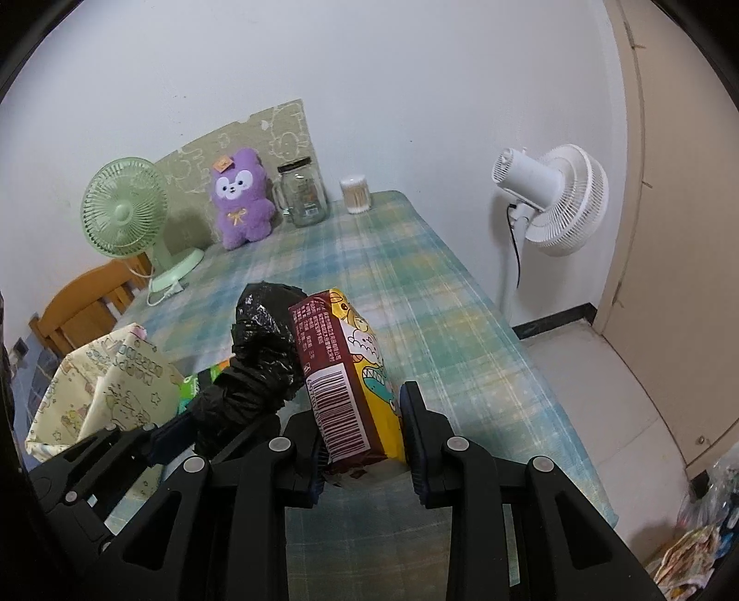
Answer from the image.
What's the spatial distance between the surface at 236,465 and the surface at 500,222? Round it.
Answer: 0.87 meters
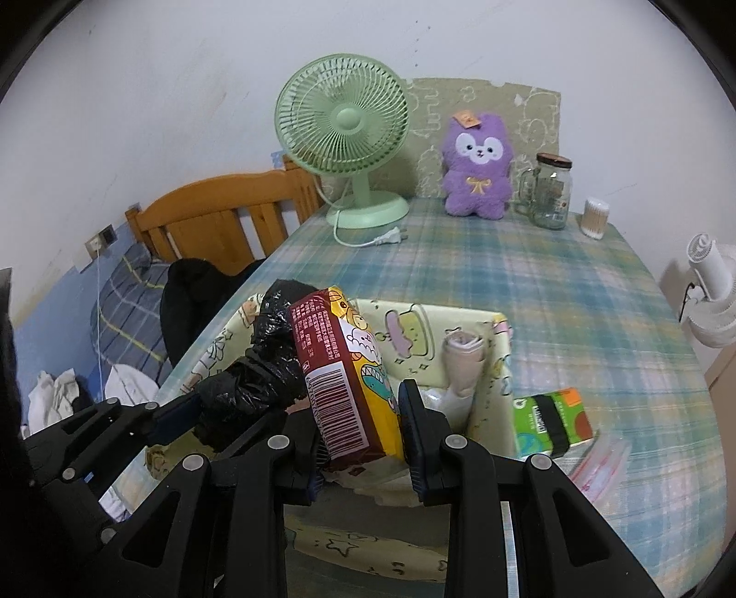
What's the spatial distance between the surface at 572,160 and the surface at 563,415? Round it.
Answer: 0.57 meters
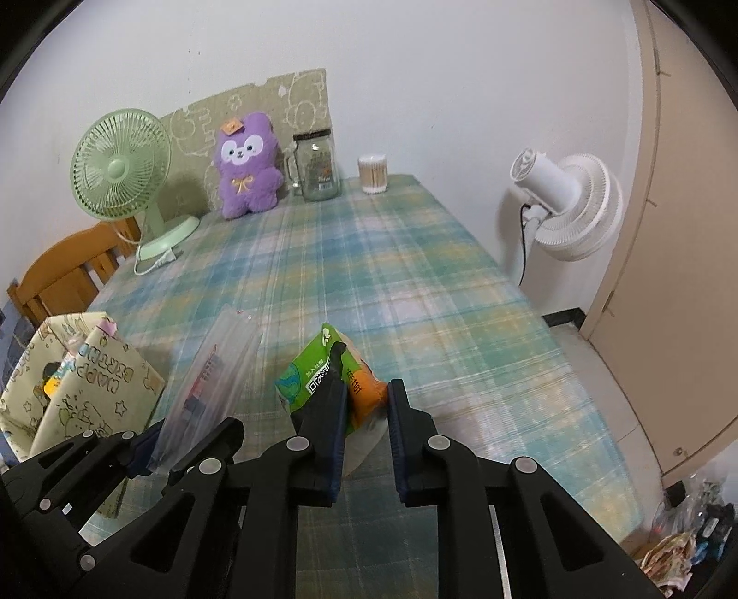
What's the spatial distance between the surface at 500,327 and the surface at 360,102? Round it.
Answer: 0.55 meters
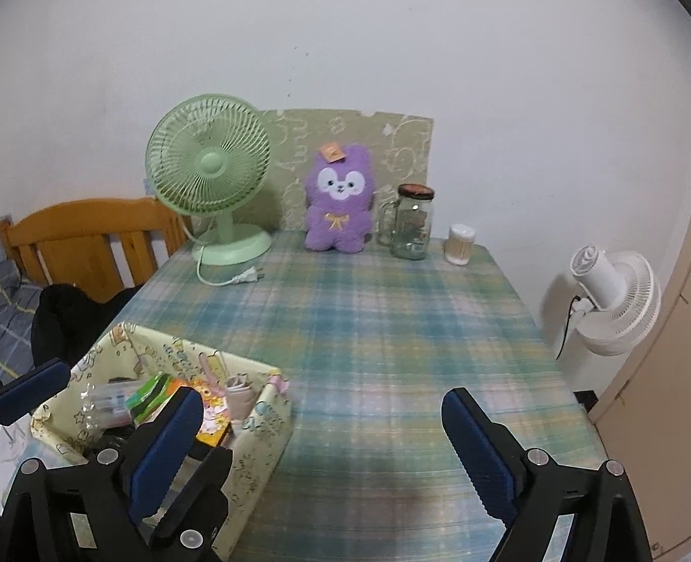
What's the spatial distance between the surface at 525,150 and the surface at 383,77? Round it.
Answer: 0.36 meters
